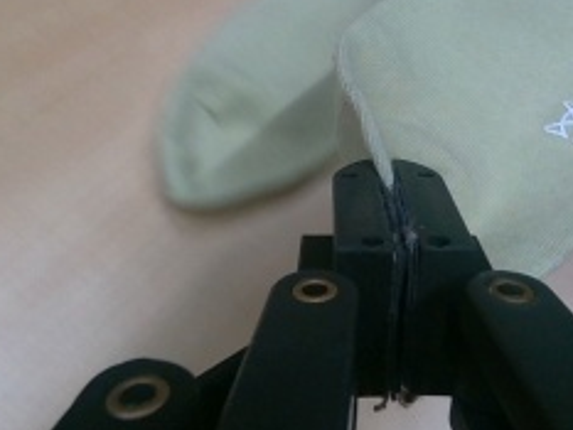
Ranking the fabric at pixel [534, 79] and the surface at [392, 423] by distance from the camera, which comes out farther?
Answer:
surface at [392, 423]
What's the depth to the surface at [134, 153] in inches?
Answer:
7.8
